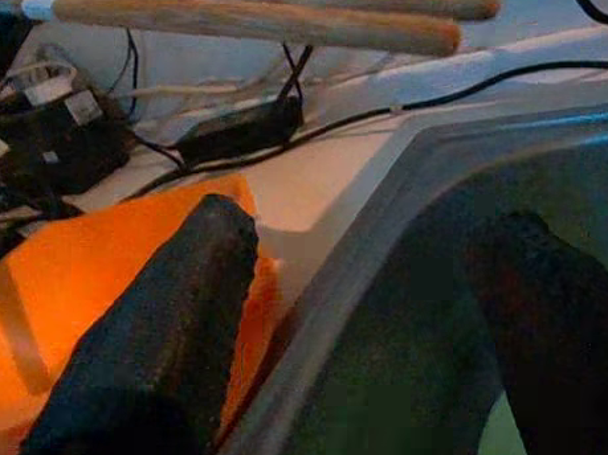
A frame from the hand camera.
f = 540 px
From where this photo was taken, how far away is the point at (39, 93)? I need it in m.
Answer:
0.608
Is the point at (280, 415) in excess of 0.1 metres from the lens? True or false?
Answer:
True
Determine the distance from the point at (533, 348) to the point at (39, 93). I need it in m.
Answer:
0.654
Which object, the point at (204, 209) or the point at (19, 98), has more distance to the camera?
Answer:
point at (19, 98)
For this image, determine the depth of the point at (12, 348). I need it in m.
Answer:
0.304
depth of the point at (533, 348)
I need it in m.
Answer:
0.076
